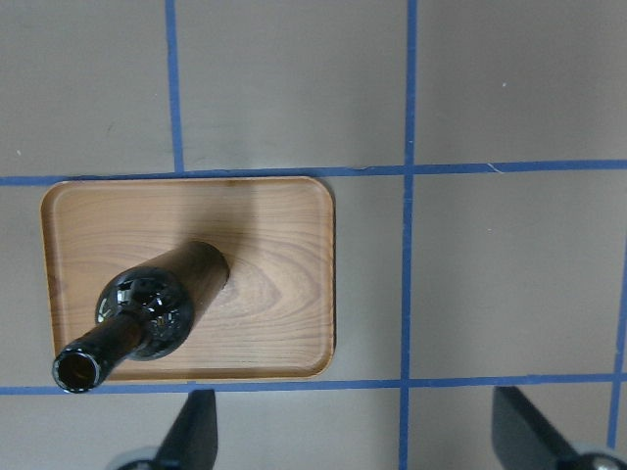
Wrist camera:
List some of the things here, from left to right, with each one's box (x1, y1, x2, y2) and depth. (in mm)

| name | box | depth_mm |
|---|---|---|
| wooden tray | [41, 177, 334, 381] | 507 |
| brown glass bottle | [52, 241, 229, 393] | 322 |

